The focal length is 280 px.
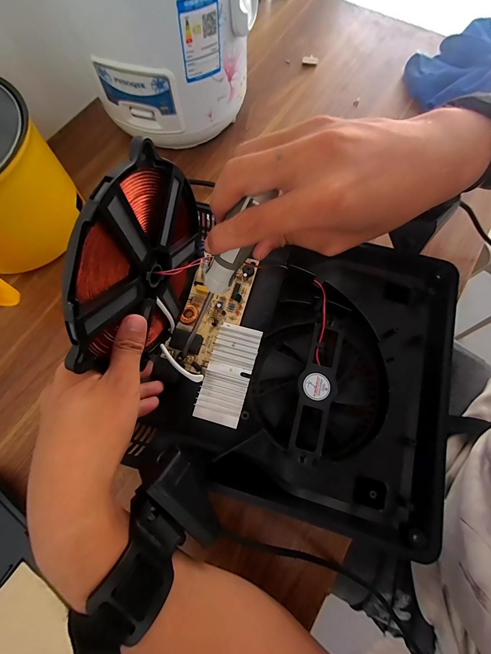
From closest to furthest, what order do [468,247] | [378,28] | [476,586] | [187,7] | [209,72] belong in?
[476,586] → [187,7] → [209,72] → [468,247] → [378,28]

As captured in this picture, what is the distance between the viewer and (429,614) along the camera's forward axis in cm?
35.4

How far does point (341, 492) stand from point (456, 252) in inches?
13.06

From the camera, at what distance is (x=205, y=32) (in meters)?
0.289

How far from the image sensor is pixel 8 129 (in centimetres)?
30.5

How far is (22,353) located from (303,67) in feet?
1.991

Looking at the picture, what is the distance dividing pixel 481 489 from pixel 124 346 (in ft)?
1.247

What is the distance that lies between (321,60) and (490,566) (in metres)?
0.698

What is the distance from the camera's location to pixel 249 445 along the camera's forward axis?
27.4 cm

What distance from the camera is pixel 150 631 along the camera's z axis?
0.479ft

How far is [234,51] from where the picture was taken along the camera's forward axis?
1.071 ft

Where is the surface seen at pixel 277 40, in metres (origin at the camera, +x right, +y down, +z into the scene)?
(0.058, -0.518, 0.508)

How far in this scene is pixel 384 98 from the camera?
0.451 metres

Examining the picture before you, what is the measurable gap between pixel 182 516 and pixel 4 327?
1.004 ft

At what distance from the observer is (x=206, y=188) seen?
0.391 m

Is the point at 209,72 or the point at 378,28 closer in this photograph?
the point at 209,72

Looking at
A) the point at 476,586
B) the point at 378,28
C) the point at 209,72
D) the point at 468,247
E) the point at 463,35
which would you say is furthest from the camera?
the point at 378,28

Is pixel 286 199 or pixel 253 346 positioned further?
pixel 253 346

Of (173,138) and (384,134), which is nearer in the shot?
(384,134)

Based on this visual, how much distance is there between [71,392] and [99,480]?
0.058m

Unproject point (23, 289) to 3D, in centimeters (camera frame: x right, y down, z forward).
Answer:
(-26.8, -4.6, 34.0)

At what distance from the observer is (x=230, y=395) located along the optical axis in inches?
10.92

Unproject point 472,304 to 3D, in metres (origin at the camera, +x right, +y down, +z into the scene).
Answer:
(0.798, -0.080, 0.990)
